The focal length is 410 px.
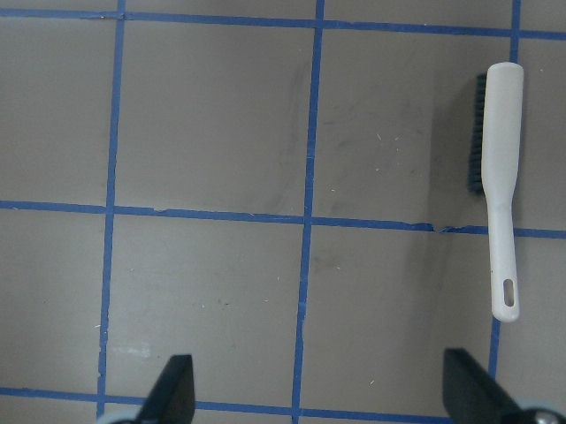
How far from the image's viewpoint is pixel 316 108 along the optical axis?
1.627 ft

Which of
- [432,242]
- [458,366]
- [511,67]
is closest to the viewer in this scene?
[458,366]

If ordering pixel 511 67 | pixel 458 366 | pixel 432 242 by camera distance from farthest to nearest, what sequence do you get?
pixel 432 242 → pixel 511 67 → pixel 458 366

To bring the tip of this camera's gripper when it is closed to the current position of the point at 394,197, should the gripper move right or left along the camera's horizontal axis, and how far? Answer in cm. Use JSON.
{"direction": "right", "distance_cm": 12.2}

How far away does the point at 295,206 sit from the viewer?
1.641 ft

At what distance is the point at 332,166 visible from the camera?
1.633ft

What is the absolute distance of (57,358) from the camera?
0.513m

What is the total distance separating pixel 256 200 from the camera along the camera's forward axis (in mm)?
501

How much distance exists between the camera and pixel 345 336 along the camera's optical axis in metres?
0.503

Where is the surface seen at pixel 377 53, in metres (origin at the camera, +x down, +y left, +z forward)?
(-0.192, -0.111, 0.492)

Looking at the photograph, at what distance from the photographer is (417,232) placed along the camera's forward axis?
0.497 metres

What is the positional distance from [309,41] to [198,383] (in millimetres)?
442

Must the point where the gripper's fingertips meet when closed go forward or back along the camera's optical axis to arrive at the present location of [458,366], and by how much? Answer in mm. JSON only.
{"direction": "back", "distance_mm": 28}

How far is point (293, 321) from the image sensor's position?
0.504 m

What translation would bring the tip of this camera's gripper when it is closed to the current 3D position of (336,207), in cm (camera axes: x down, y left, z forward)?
(-6.5, -5.1, 33.8)

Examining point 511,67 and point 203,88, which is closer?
point 511,67

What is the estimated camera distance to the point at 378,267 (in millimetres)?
500

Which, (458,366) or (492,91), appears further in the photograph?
(492,91)

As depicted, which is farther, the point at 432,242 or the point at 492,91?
the point at 432,242

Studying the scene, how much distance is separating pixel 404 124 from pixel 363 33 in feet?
0.394

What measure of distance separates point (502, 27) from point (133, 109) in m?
0.454

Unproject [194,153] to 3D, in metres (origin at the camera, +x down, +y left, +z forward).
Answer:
(-0.074, 0.110, 0.501)

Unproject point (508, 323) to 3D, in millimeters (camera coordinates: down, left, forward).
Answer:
(134, -273, 497)

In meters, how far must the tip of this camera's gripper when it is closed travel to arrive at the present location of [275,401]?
0.389

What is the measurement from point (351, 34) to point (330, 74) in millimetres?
54

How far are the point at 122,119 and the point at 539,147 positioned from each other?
19.91 inches

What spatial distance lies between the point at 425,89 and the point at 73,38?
17.04 inches
